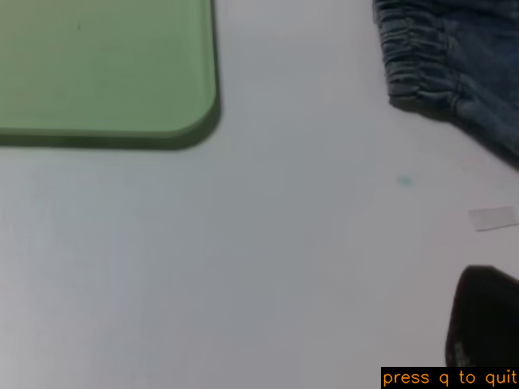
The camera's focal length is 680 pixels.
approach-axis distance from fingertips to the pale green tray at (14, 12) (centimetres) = 28.0
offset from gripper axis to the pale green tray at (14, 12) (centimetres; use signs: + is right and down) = (-8.4, -0.4)
